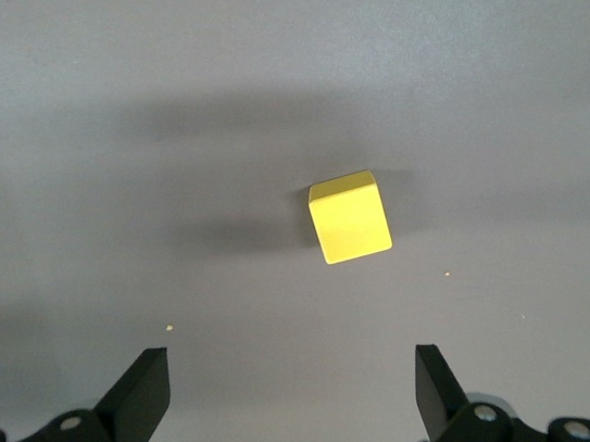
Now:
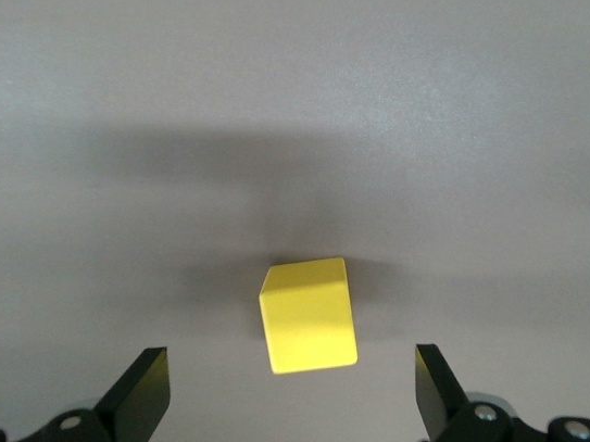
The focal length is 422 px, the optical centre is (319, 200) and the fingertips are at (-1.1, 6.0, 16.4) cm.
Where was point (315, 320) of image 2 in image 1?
[355, 217]
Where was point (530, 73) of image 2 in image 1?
out of view
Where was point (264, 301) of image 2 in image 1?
[313, 208]
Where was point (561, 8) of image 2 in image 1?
out of view
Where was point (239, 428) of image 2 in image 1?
[303, 314]
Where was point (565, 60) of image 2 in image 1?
out of view
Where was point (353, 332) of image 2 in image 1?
[386, 223]
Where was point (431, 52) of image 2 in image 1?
out of view
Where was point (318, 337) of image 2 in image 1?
[359, 230]
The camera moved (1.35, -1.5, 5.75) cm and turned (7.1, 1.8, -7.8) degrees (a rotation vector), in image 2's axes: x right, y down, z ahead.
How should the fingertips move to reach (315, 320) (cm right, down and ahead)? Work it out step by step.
In image 1: (355, 217)
Lens distortion: small
Without the rotation = (355, 217) rotated by (-7.1, -1.8, 7.8) degrees = (336, 274)
Disparity in y = 274 - 320 = -46 px
Pixels from centre = 274 - 200 = 74 px
Depth = (focal length · move down - pixels from centre · move ahead) / disparity = (422 · (-1.5) - 74 · 5.75) / (-46) = (-633 - 425.5) / (-46) = -1058.5 / (-46) = 23.0 cm
Right of the camera = (x - centre x) · depth / focal length = (315 - 319) · 23.0 / 422 = -0.2 cm
Down from the camera = (y - centre y) · depth / focal length = (320 - 200) · 23.0 / 422 = 6.5 cm
From the fingertips = (right, down, depth) - fingertips = (-0.2, 6.5, 23.0) - (-1.1, 6.0, 16.4) = (0.9, 0.5, 6.6) cm
Between the fingers? no
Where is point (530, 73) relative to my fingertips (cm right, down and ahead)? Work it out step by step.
In image 1: out of view, so can't triangulate
Depth by eye ≈ 24.9 cm
Right of the camera ≈ 12.6 cm
Down from the camera ≈ -7.6 cm
From the fingertips = (right, down, depth) - fingertips = (12.6, -7.6, 24.9) - (-1.1, 6.0, 16.4) = (13.7, -13.6, 8.5) cm
Between the fingers? no
